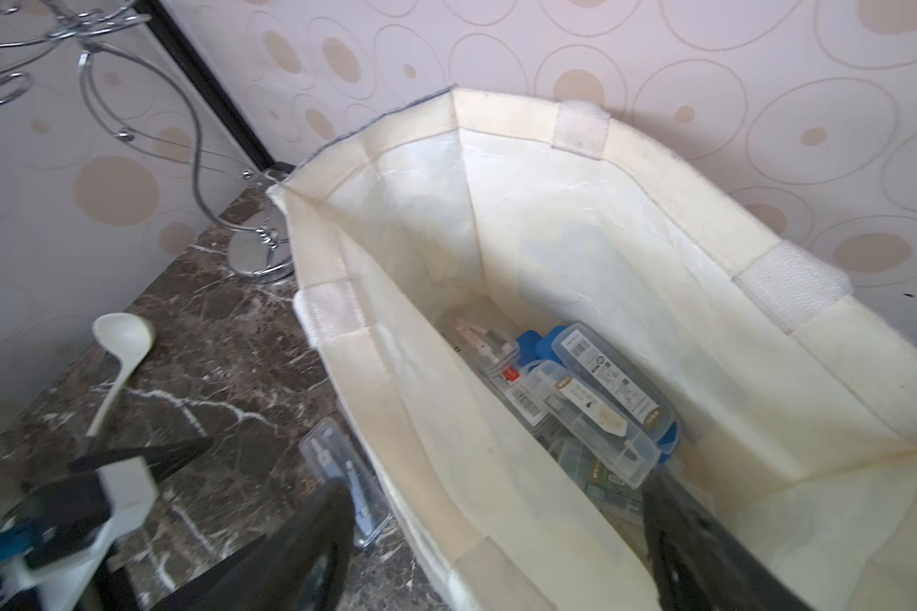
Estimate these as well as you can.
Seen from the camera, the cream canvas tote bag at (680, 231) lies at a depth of 22cm.
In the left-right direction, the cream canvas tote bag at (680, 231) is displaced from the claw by 11cm right.
